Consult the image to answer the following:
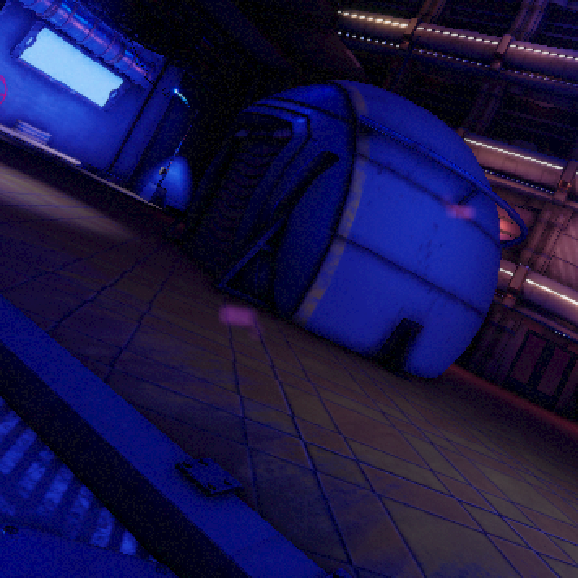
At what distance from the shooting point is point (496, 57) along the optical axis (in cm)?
2144

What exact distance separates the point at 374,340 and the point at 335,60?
1884cm

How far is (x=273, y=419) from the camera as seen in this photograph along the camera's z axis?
3833 millimetres

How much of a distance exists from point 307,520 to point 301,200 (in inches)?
274

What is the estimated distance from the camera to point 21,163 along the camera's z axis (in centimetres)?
1506

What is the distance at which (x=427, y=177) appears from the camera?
30.1ft

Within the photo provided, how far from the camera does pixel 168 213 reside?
86.5ft

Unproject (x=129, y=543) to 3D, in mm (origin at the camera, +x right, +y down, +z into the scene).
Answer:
(-572, 937, 2115)

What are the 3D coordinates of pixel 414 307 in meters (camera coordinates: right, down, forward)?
(2.32, 0.32, 9.22)

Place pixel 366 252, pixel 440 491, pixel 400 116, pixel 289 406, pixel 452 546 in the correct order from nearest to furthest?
1. pixel 452 546
2. pixel 440 491
3. pixel 289 406
4. pixel 366 252
5. pixel 400 116

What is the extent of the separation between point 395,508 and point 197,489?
143 cm

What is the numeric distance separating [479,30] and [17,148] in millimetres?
20598

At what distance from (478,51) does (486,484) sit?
2254 cm

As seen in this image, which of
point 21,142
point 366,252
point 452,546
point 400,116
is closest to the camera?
point 452,546

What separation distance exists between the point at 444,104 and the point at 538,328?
1145cm

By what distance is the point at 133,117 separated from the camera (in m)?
33.1

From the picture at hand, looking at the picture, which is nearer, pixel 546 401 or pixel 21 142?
pixel 546 401

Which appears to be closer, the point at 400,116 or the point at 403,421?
the point at 403,421

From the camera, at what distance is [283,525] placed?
2.47 metres

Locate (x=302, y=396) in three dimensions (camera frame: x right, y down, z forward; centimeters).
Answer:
(16, 96, 479)

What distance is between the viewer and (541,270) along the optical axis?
64.1ft

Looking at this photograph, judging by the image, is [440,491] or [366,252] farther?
[366,252]

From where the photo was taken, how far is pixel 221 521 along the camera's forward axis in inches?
87.2
